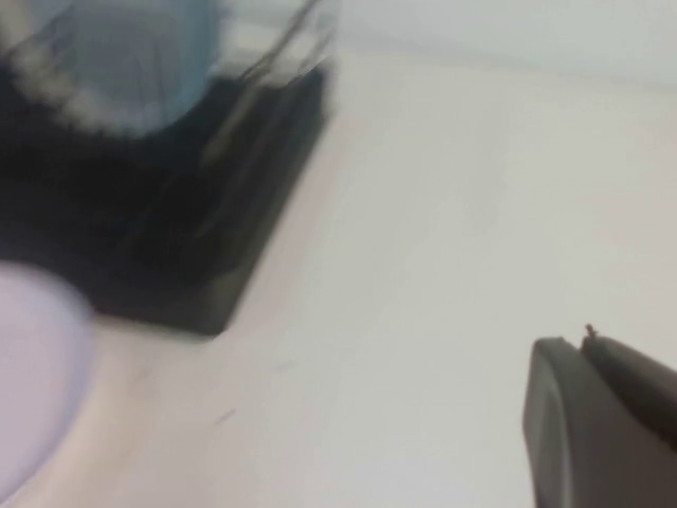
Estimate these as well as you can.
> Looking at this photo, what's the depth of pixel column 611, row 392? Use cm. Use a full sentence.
The camera is separated from pixel column 611, row 392 by 8.9 cm.
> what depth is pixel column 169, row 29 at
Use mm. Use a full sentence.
Pixel column 169, row 29 has a depth from the camera of 440 mm.
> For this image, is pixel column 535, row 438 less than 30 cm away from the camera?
Yes.
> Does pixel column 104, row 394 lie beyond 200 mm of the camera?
Yes.
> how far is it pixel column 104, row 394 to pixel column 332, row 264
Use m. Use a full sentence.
distance from pixel column 104, row 394 to pixel column 332, row 264 is roughly 0.180 m
